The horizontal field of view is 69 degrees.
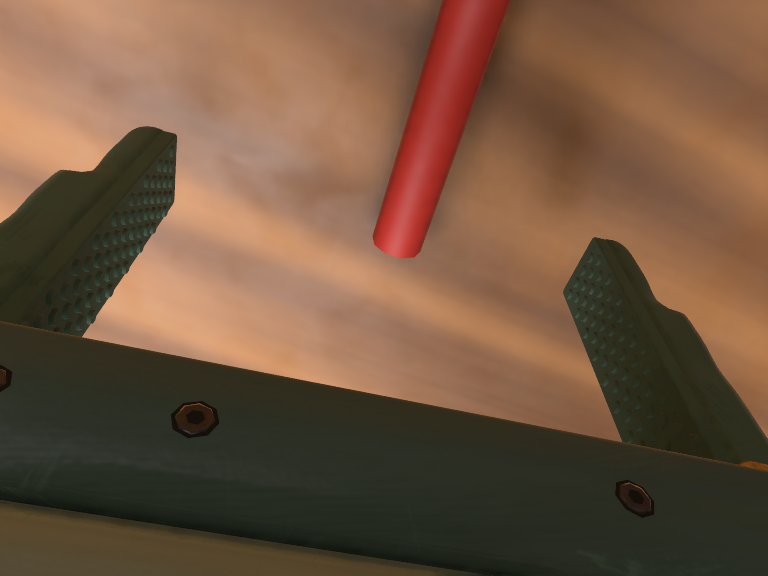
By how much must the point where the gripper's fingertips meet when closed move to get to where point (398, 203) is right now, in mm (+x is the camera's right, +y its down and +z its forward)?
(4, -6, 12)

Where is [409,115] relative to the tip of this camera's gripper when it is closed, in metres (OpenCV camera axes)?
(0.006, -0.029, 0.003)

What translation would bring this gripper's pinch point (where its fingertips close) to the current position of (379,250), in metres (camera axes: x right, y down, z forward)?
(-0.002, 0.006, 0.039)

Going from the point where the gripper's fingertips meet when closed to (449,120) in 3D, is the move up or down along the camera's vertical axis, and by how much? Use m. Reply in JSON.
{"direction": "up", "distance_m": 0.025}

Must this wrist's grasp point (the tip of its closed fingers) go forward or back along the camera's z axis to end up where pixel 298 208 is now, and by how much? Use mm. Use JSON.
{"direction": "forward", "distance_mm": 30}

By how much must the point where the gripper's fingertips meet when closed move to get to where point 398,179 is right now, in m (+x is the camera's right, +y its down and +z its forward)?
(0.004, -0.013, 0.010)

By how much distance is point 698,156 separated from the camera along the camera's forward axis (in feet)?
0.554

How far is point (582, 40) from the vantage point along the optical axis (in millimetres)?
150

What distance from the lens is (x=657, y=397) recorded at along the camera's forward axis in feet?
0.365

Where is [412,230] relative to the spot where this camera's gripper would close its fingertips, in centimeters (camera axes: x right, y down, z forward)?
(0.8, 0.1, 1.6)

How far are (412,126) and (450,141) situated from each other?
11 millimetres

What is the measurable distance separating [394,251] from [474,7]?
0.070m

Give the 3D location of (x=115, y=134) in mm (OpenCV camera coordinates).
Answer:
(-80, -46, 168)

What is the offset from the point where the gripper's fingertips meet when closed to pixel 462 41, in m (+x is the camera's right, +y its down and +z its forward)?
(0.018, -0.041, -0.015)

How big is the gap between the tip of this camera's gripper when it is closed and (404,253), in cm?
2.3

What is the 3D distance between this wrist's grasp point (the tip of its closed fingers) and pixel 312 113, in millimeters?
40

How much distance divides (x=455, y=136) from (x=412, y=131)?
0.012 metres

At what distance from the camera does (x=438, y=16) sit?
0.460 ft

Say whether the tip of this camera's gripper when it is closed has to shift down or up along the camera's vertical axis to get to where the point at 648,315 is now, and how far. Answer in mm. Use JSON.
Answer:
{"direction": "down", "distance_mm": 25}

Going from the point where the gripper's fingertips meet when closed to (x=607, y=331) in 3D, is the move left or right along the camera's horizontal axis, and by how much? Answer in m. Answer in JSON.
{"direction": "right", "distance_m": 0.053}
